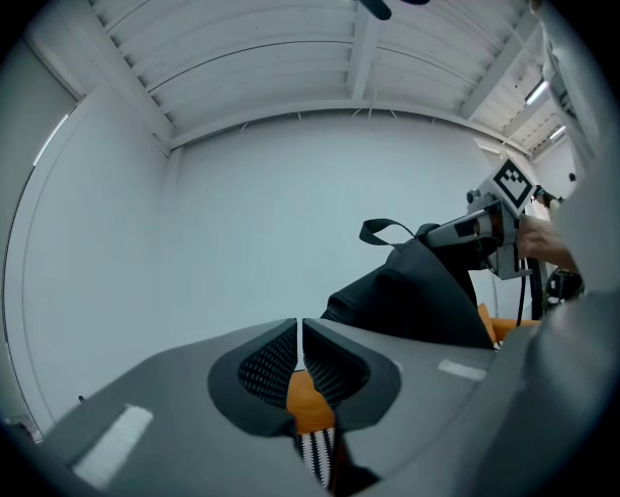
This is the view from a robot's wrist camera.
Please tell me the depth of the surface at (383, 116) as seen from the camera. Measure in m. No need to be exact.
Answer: 1.41
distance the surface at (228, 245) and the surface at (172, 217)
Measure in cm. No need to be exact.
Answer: 70
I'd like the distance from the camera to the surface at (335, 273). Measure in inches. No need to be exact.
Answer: 41
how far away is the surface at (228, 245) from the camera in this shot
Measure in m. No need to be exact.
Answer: 1.07
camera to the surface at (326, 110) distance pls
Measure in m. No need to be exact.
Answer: 1.40
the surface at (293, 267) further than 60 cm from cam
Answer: yes
